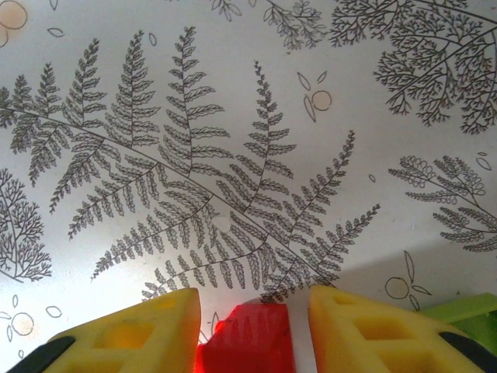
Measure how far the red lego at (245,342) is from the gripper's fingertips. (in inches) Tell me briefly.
About 0.5 inches.
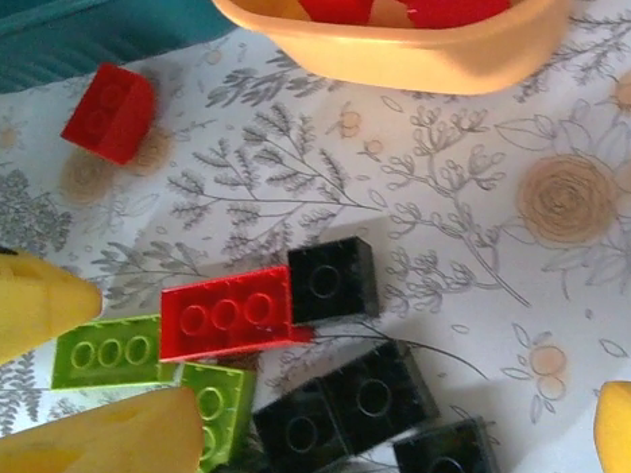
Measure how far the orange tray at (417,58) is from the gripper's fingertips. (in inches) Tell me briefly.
About 5.6 inches.
